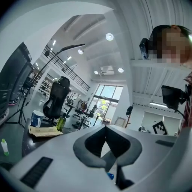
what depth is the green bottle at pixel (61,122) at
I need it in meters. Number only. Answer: 0.403
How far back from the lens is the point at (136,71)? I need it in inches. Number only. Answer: 64.3
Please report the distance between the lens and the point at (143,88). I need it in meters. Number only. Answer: 2.133
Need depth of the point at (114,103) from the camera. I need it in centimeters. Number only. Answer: 484.6
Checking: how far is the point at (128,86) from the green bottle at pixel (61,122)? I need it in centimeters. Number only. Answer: 258.7
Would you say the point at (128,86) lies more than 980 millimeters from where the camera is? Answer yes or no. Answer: yes
